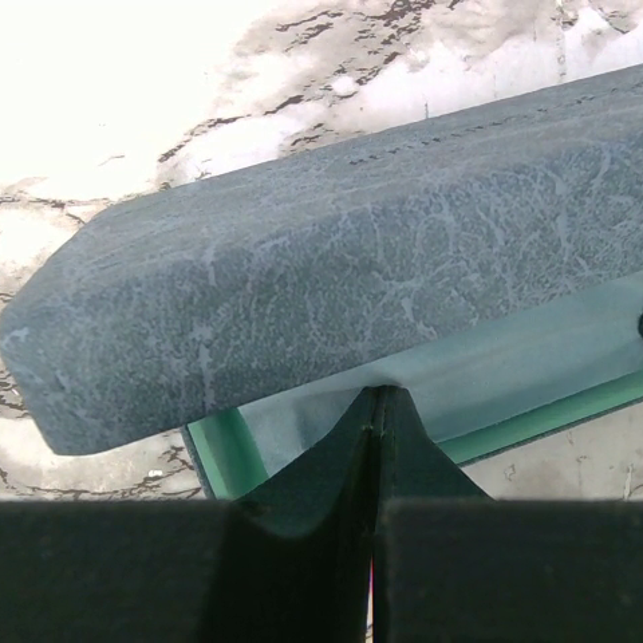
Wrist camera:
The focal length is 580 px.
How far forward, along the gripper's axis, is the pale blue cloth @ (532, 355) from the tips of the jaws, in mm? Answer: 15 mm.
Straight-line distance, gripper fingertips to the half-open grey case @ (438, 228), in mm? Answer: 90 mm.
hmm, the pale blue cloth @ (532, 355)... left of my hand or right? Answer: Right.
